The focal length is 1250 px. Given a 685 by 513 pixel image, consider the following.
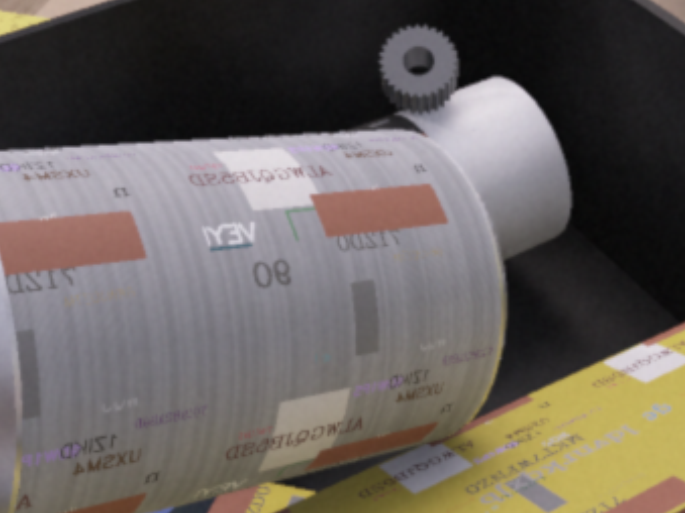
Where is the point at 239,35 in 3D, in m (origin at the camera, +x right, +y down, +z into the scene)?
(-0.034, -0.075, 0.431)

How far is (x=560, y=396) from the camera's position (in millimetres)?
298

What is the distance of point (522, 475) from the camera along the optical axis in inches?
10.57

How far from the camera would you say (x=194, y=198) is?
24.4cm

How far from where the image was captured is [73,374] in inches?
8.75

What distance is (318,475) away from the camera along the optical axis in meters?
0.406

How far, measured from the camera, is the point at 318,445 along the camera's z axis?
259 mm

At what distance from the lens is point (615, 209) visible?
0.442 meters

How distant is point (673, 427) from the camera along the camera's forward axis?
271 mm

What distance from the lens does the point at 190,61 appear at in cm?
42.8
